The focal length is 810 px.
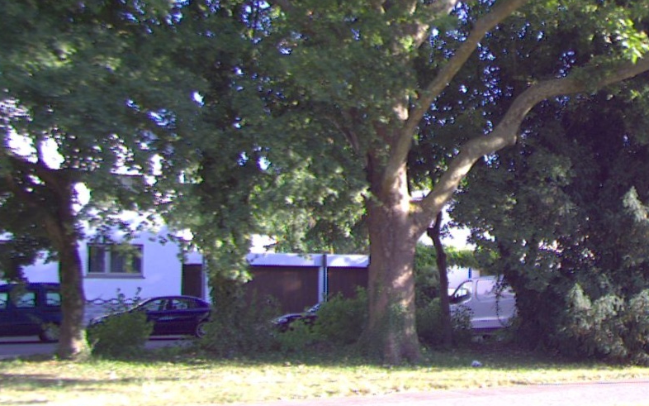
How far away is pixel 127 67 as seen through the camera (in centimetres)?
1357

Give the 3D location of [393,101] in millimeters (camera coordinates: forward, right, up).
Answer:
(15612, 1333, 1851)

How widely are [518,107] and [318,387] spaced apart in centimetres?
755

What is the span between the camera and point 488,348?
18137 millimetres

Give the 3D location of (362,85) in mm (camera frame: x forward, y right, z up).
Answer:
(13061, 631, 1764)

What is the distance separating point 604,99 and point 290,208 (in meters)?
8.70

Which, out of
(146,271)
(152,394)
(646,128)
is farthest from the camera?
(146,271)

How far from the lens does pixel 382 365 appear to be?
1450 cm

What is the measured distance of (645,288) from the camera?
1430 cm

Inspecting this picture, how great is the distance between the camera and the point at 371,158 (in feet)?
52.3

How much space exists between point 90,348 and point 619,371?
10042mm

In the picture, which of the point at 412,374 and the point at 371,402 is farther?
the point at 412,374

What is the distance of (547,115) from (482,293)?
20.4 feet

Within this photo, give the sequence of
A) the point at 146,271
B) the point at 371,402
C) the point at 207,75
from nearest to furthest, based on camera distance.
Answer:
the point at 371,402 < the point at 207,75 < the point at 146,271

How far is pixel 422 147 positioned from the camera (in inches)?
771

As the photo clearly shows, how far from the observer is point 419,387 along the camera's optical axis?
39.2 ft

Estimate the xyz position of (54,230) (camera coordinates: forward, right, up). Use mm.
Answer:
(15758, -4734, -508)

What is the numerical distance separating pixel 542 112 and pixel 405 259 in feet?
19.0

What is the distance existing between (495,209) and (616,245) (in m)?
3.00

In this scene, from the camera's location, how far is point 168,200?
40.5 feet

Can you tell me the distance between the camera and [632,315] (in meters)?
14.4

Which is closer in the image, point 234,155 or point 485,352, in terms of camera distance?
point 234,155

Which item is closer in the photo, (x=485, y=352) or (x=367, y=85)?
(x=367, y=85)
